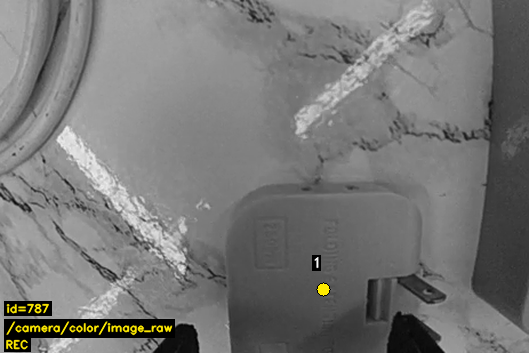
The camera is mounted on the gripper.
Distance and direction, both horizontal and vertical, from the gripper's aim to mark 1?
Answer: 0.009 m right, 0.007 m up
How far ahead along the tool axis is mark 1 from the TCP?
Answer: ~0.013 m
